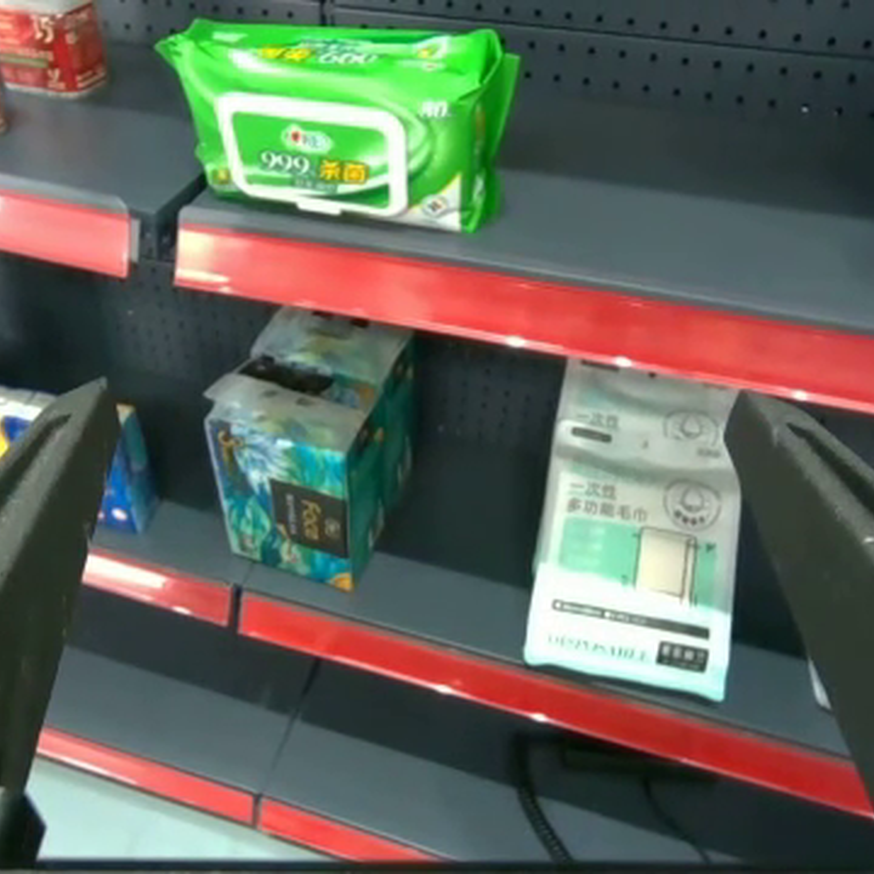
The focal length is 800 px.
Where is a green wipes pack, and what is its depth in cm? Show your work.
Location: (341, 122)
Edges: (192, 121), (503, 132)
Size in the image = √((503 - 192)² + (132 - 121)²) = 311 px
Actual size ≈ 18.6 cm
Distance from the camera = focal length · actual size / size in the image = 800 · 18.6 / 311 = 47.8 cm
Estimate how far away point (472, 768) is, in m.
0.998
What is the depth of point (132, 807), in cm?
105.7
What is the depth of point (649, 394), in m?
0.793
